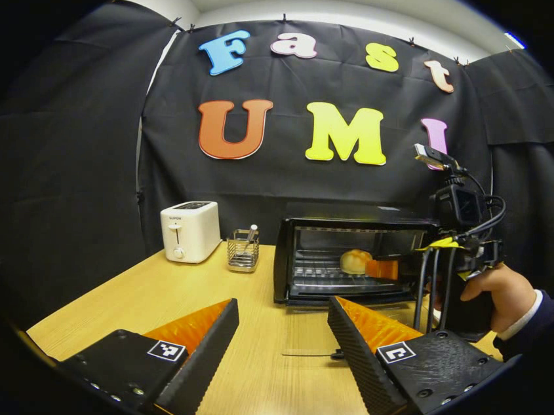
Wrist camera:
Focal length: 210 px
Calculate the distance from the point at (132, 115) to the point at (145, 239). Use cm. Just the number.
59.1

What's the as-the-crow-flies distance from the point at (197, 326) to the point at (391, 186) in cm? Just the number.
84.6

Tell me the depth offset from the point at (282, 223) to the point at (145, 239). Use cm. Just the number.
45.0

